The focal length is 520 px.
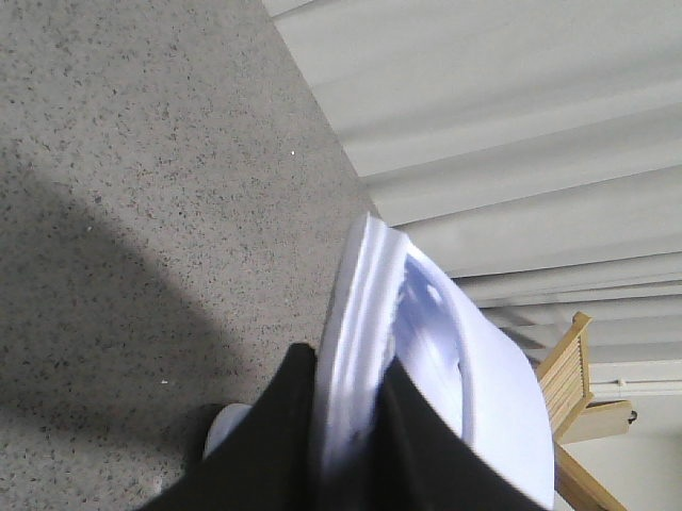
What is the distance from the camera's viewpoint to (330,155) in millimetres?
627

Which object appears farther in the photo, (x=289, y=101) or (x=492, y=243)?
(x=492, y=243)

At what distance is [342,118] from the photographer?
0.66 metres

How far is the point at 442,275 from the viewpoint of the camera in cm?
13.9

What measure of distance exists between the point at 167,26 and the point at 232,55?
0.08 meters

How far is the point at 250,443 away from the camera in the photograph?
75mm

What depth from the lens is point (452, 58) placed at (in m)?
0.58

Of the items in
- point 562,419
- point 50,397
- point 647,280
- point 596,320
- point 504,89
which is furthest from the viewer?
point 562,419

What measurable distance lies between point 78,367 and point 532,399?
0.725 feet

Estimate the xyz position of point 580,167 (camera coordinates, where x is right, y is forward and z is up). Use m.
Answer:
(0.305, 0.677, 0.085)

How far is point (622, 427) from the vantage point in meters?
1.53

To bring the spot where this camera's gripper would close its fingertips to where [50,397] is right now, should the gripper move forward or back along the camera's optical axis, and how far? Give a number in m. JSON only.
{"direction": "forward", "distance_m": 0.129}

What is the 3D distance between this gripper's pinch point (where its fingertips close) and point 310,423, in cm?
2.6

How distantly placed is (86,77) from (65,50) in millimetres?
17

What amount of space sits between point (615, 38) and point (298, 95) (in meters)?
0.33

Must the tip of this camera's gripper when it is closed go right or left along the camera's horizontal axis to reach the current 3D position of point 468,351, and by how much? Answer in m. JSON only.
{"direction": "right", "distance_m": 0.029}

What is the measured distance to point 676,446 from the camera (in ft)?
5.12

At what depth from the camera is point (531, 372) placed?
0.14 metres

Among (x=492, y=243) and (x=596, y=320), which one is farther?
(x=596, y=320)

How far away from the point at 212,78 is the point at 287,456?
1.257 ft

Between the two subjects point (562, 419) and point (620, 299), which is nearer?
point (620, 299)

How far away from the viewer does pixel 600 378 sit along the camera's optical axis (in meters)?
1.26

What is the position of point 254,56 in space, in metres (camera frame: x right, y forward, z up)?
(-0.080, 0.480, 0.162)

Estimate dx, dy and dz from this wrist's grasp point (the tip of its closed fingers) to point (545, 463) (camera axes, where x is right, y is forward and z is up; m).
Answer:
(0.049, 0.010, -0.022)

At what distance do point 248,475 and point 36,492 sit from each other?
0.727ft

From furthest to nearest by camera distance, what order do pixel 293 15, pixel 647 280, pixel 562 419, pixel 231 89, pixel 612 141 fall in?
pixel 562 419, pixel 647 280, pixel 612 141, pixel 293 15, pixel 231 89

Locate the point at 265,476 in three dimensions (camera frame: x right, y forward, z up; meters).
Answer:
(-0.010, 0.067, -0.031)
